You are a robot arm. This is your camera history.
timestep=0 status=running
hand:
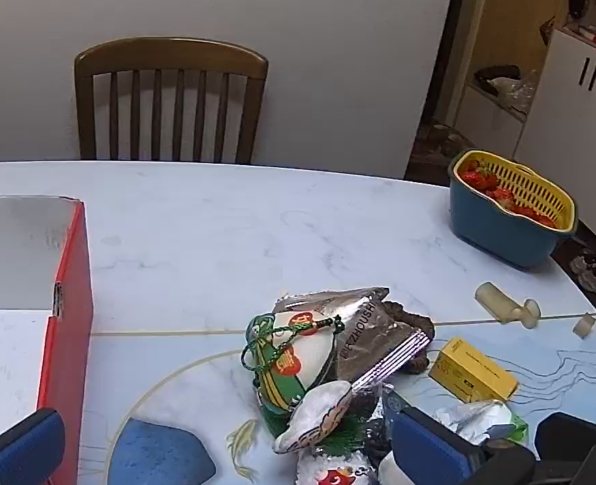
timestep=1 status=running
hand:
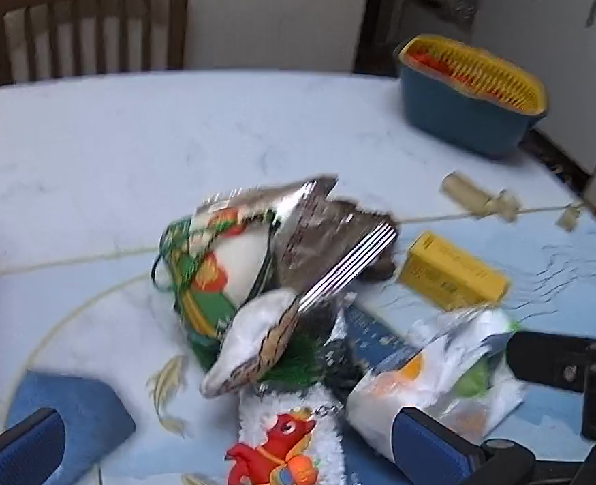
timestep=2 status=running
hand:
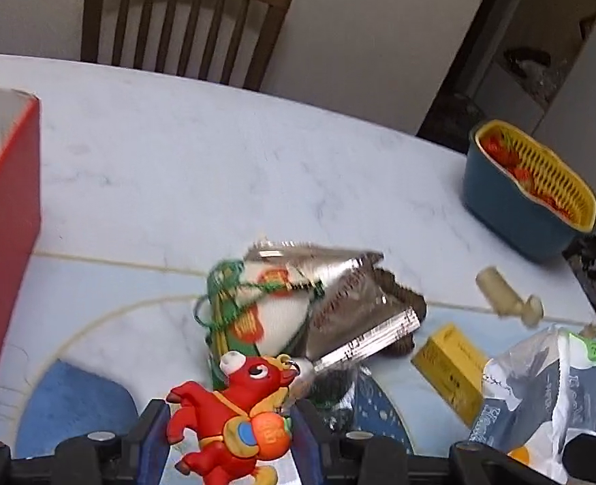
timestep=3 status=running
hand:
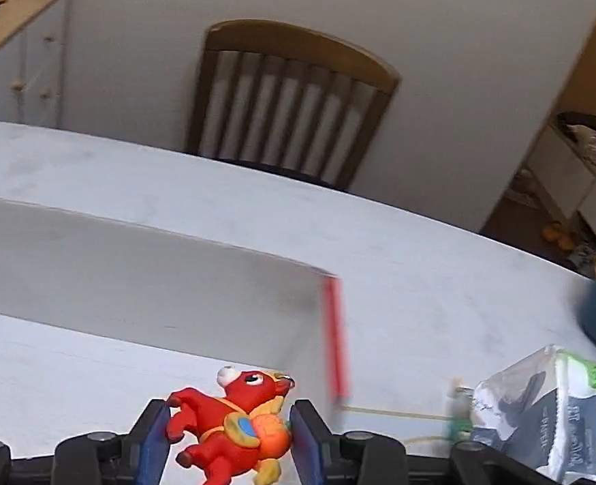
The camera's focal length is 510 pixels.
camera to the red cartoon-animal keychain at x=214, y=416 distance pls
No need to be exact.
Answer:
Somewhere near 13 cm.
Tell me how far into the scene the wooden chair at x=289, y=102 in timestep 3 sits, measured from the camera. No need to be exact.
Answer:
Looks like 120 cm.
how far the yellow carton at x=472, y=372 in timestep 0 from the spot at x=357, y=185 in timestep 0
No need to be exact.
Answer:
Just about 35 cm.
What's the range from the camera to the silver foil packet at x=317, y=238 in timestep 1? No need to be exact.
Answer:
Roughly 29 cm from the viewpoint.
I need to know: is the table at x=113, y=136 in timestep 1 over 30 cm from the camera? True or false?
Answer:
True.
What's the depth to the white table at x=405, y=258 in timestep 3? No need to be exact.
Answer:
Roughly 57 cm from the viewpoint.
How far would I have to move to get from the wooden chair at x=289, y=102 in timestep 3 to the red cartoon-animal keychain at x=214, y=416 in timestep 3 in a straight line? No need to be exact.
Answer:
113 cm or so.
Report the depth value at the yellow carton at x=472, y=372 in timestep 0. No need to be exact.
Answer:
About 39 cm from the camera.
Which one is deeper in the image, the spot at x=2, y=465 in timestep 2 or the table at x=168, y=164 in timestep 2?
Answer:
It's the table at x=168, y=164 in timestep 2.
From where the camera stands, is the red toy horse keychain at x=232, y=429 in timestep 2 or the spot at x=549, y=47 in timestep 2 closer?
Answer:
The red toy horse keychain at x=232, y=429 in timestep 2 is nearer the lens.
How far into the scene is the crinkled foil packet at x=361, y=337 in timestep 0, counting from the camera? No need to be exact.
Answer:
Around 37 cm.
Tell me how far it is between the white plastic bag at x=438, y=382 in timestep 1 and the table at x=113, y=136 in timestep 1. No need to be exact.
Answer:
It comes to 35 cm.
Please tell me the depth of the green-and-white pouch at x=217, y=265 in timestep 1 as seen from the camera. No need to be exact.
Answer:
25 cm from the camera.
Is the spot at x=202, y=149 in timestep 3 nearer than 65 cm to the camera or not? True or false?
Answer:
False.
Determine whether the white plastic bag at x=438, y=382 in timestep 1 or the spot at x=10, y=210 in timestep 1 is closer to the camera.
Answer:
The closer one is the white plastic bag at x=438, y=382 in timestep 1.
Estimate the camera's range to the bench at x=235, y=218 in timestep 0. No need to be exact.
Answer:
It's about 56 cm away.
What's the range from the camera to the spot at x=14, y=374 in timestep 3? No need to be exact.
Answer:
I'd estimate 31 cm.
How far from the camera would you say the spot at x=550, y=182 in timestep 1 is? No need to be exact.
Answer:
Depth: 53 cm.
